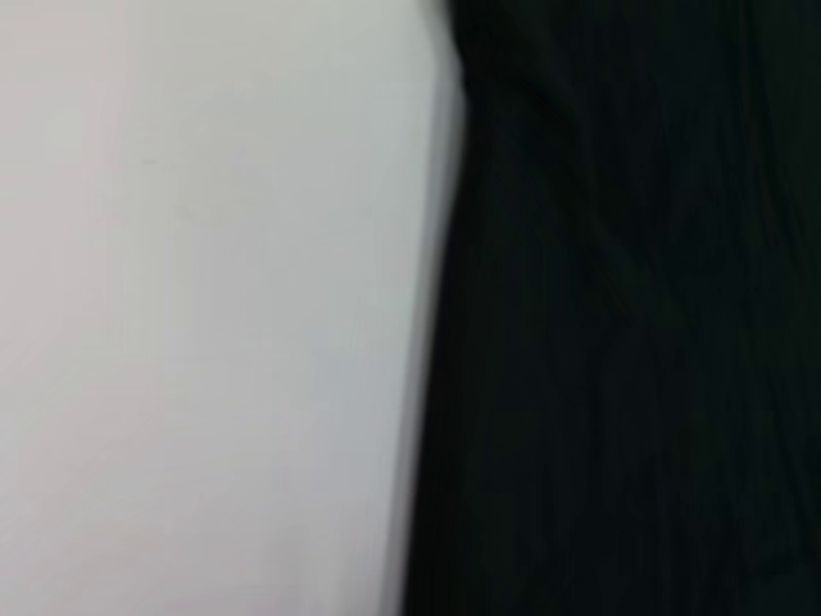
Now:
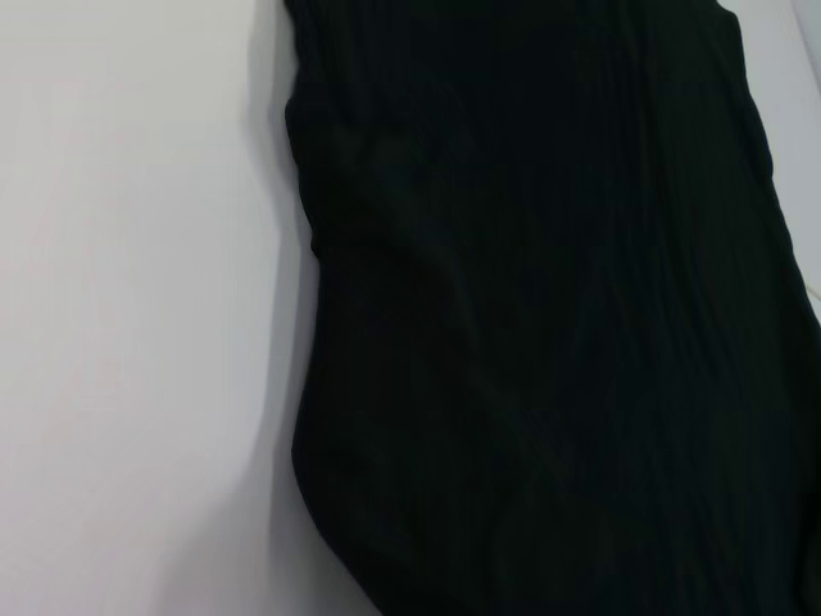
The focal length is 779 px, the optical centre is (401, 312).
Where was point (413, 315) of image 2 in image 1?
[549, 158]
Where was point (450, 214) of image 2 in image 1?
[583, 77]
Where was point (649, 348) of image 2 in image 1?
[746, 237]
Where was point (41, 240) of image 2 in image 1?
[270, 34]
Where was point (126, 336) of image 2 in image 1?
[330, 128]
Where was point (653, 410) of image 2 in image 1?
[745, 292]
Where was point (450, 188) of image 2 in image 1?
[583, 53]
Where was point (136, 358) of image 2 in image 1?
[337, 147]
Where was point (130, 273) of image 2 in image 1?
[332, 76]
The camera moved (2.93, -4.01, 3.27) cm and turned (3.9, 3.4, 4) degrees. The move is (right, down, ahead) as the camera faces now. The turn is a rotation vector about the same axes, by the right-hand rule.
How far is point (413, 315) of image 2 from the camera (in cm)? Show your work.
Match in image 1: (549, 158)
Lens distortion: small
Corrected for the turn = (549, 158) rotated by (-3.9, -3.4, -4) degrees = (491, 205)
Disparity in y = 205 - 315 = -110 px
Pixels from centre = 205 - 312 = -107 px
Depth = (focal length · move down - pixels from centre · move ahead) / disparity = (779 · (-4.01) - (-107) · 3.27) / (-110) = (-3123.79 - (-349.89)) / (-110) = -2773.9 / (-110) = 25.2 cm
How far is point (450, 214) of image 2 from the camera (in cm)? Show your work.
Match in image 1: (583, 77)
Lens distortion: small
Corrected for the turn = (583, 77) rotated by (-3.9, -3.4, -4) degrees = (518, 126)
Disparity in y = 126 - 214 = -88 px
Pixels from centre = 126 - 312 = -186 px
Depth = (focal length · move down - pixels from centre · move ahead) / disparity = (779 · (-4.01) - (-186) · 3.27) / (-88) = (-3123.79 - (-608.22)) / (-88) = -2515.57 / (-88) = 28.6 cm
